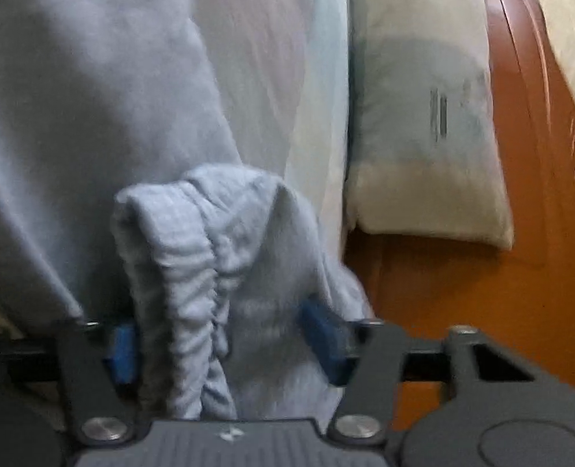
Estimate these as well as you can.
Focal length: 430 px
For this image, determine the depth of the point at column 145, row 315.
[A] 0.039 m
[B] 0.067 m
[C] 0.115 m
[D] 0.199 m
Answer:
C
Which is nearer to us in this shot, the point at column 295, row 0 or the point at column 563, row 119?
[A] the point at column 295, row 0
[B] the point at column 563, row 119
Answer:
A
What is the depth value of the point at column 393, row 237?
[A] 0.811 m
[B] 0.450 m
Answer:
A
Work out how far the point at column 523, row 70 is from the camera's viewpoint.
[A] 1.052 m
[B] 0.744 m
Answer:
A
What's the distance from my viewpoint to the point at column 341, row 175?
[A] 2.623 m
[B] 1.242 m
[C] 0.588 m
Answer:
C
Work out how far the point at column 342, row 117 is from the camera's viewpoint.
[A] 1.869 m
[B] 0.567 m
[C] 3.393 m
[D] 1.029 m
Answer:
B
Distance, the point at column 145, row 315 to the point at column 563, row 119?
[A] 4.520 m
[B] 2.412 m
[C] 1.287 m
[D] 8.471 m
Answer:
C
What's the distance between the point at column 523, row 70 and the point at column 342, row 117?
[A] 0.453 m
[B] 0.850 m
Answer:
B
